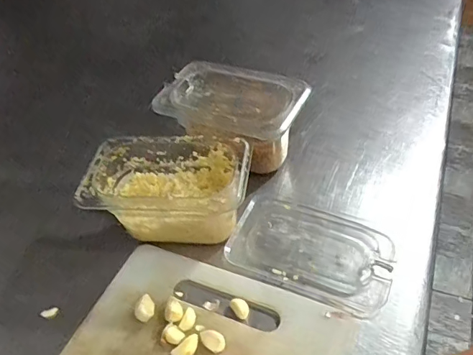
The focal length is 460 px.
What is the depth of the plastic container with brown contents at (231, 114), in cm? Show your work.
Endpoints: (150, 103), (287, 154)
Real size ≈ 18.0 cm
Apparent size = √((287 − 150)² + (154 − 103)²) = 146 px
Depth = focal length × real size / apparent size = 460 × 18.0 / 146 = 56.7 cm
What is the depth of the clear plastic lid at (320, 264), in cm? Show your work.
Endpoints: (237, 223), (392, 284)
Real size ≈ 17.7 cm
Apparent size = √((392 − 237)² + (284 − 223)²) = 167 px
Depth = focal length × real size / apparent size = 460 × 17.7 / 167 = 48.8 cm
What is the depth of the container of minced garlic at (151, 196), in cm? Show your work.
Endpoints: (77, 187), (245, 195)
Real size ≈ 18.4 cm
Apparent size = √((245 − 77)² + (195 − 187)²) = 168 px
Depth = focal length × real size / apparent size = 460 × 18.4 / 168 = 50.4 cm
